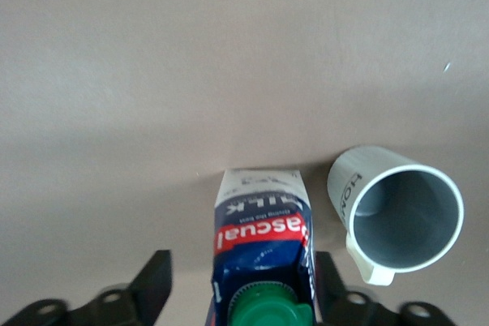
> Starting from the current fingertip position, how should the arm move in the gripper frame to reach the cup, in millimeters?
142 mm to the right, 2 mm up and 138 mm forward.
> the depth at the ribbed green cap, in millimeters?
123 mm.
> Which way is the ribbed green cap from the gripper, left or right?
Right.
